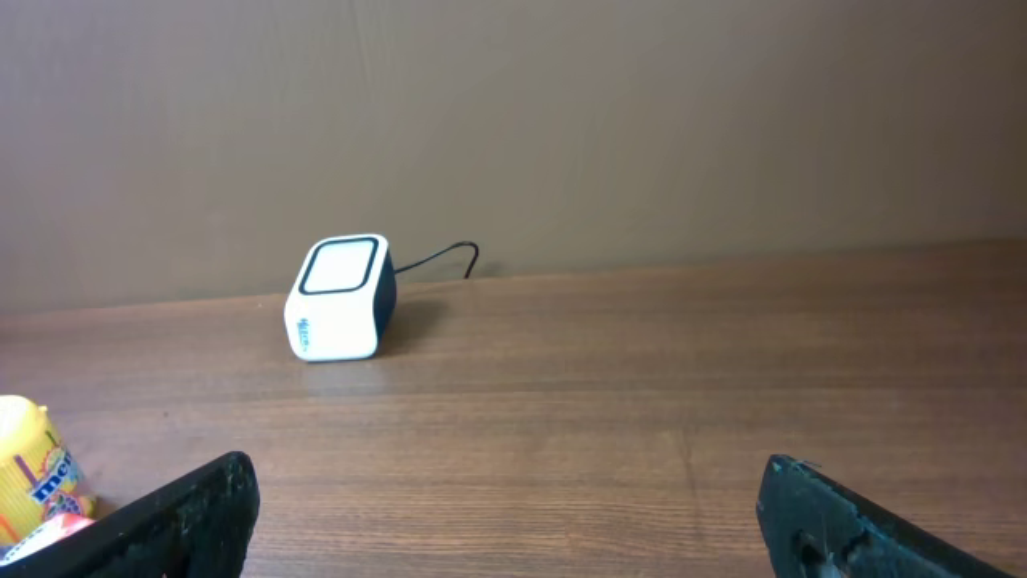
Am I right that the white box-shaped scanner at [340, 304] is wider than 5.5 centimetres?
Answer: Yes.
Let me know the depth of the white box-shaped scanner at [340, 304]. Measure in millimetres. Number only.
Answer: 488
